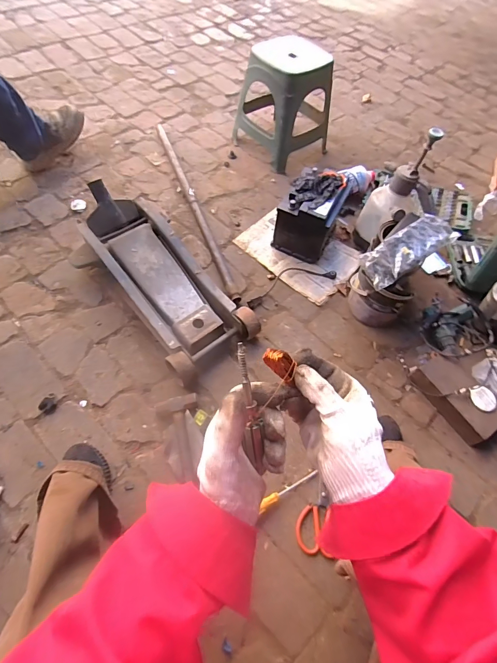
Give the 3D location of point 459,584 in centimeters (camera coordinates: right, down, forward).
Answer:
(17.9, 21.4, 29.9)

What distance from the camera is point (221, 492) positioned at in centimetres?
28.9

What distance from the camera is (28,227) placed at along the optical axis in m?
1.138

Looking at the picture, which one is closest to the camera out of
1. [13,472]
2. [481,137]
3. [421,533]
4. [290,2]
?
[421,533]

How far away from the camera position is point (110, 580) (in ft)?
0.933

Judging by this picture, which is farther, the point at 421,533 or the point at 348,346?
the point at 348,346

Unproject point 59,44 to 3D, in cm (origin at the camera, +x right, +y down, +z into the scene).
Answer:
(-88.9, -135.1, 166.5)

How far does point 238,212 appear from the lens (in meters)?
1.244

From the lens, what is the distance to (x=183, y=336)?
0.902 meters

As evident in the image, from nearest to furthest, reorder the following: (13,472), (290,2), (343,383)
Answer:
(343,383)
(13,472)
(290,2)

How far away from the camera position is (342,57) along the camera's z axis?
177.4 centimetres

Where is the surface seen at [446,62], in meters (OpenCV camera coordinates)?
(0.972, -1.318, 1.734)

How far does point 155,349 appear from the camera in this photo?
96.4cm

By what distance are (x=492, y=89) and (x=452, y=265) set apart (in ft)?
3.735

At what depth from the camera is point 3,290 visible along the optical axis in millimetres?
1017

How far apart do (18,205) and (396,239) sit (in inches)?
46.79

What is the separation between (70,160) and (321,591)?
151.9cm

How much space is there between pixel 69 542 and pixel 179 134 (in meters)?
1.441

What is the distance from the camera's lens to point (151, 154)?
1.351m

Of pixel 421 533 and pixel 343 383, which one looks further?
pixel 343 383

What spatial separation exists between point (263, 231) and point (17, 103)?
32.95 inches

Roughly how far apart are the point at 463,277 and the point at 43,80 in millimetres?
1880

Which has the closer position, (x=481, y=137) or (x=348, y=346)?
(x=348, y=346)
